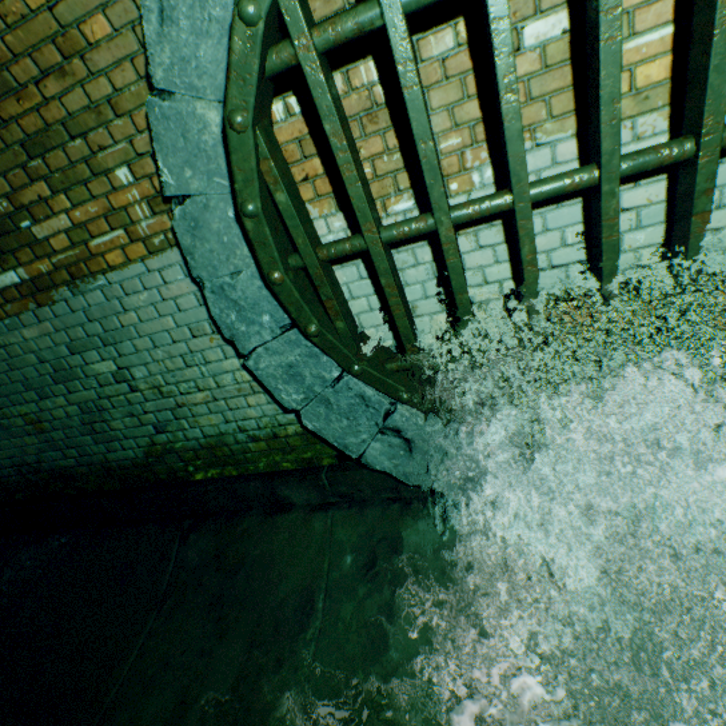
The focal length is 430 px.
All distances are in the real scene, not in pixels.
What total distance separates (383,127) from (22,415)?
139 inches

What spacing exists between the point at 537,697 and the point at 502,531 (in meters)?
0.76

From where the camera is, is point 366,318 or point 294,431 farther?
point 294,431

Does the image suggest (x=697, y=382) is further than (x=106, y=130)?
No

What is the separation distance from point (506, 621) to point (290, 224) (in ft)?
7.21

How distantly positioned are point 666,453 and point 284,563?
230 centimetres

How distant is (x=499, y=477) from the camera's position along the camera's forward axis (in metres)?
2.36

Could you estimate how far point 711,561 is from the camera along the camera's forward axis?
81.0 inches

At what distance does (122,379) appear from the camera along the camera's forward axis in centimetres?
301

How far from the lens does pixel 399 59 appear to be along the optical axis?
140 cm

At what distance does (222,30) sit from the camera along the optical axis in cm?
161

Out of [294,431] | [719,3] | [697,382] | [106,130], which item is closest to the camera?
[719,3]

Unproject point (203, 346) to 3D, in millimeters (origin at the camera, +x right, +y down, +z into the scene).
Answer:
(-1028, -108, 2733)

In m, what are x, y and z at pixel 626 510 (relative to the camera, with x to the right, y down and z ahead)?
(1.40, 0.79, 2.29)

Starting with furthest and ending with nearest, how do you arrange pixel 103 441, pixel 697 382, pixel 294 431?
pixel 103 441, pixel 294 431, pixel 697 382

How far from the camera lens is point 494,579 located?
232 cm

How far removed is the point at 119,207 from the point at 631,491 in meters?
3.17

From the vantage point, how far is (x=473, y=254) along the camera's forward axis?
2146mm

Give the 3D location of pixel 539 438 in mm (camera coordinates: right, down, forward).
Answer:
(939, 401, 2285)

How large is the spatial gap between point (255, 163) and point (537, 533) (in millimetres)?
2320

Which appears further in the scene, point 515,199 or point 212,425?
point 212,425

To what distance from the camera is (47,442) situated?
3.49 metres

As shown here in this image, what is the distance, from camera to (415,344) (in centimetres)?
215
